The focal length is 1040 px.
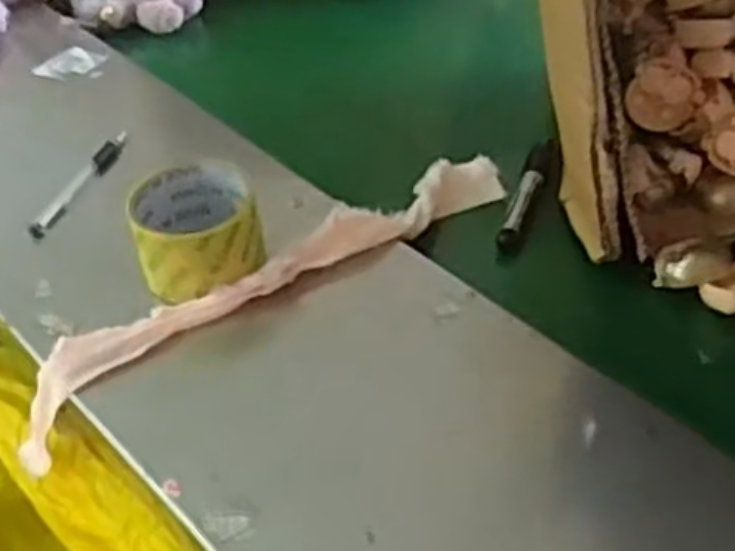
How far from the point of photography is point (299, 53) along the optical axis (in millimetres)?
1195

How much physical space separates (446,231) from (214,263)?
18.7cm

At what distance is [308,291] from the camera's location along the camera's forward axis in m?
0.695

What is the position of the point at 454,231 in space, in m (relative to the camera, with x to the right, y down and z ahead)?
(0.064, -0.032, 0.764)

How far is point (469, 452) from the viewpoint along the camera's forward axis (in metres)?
0.577

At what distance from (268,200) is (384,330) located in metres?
0.161

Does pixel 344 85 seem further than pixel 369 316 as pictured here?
Yes

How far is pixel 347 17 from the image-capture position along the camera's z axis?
119.2 centimetres

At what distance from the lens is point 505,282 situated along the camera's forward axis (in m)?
0.744

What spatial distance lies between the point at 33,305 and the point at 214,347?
5.25 inches

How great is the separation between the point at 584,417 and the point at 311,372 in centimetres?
16.9

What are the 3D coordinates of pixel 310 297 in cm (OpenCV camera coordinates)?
(-3.8, 1.5, 69.1)

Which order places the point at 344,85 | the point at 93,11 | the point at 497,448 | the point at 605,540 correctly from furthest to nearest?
the point at 344,85 → the point at 93,11 → the point at 497,448 → the point at 605,540

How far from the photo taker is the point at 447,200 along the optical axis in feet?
2.521

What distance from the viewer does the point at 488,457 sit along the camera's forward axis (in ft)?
1.879

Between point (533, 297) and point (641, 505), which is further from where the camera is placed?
point (533, 297)

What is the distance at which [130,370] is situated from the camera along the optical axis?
2.111 feet

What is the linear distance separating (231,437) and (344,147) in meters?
0.701

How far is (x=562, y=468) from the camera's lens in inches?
21.92

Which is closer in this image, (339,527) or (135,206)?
(339,527)

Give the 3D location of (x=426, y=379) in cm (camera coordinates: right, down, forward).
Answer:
(3.5, 6.3, 62.5)

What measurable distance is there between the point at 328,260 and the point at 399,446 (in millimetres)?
161

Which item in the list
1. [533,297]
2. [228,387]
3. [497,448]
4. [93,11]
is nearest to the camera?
[497,448]
